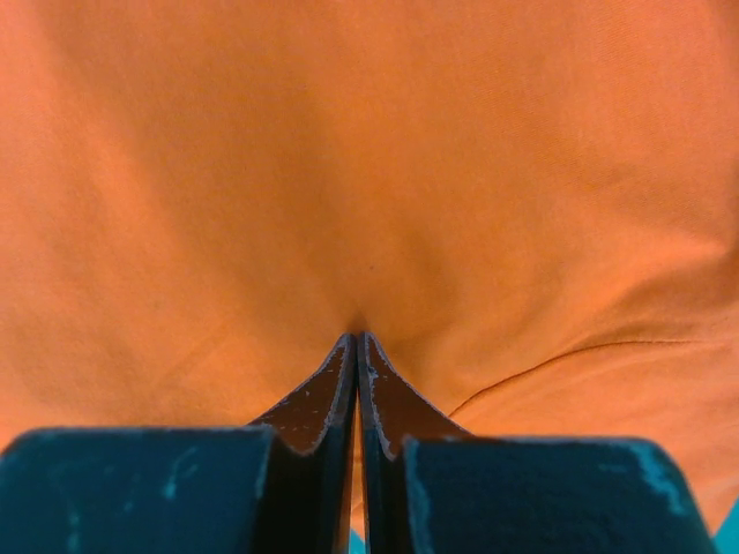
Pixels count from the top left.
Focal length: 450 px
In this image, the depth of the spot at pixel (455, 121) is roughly 12.3 centimetres.
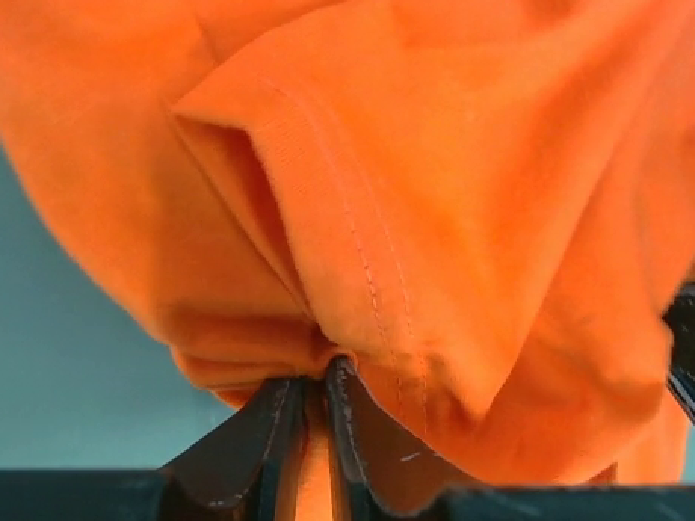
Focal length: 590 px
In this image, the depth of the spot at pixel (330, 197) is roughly 11.2 centimetres.
